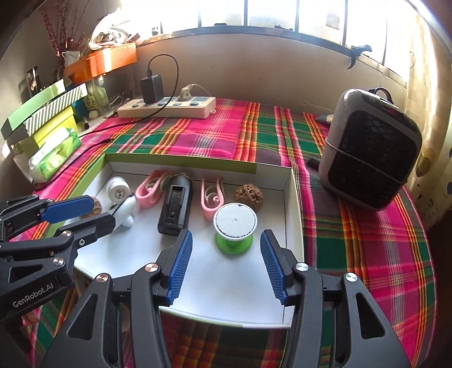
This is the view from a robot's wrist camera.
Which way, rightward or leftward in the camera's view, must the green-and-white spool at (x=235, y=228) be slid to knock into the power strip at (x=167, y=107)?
leftward

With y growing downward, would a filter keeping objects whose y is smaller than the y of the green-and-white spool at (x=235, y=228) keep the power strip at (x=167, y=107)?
yes

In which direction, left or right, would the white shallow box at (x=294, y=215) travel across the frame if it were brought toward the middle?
left

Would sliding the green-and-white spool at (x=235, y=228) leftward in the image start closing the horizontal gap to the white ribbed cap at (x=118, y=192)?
yes

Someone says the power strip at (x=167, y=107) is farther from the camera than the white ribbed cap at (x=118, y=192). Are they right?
yes

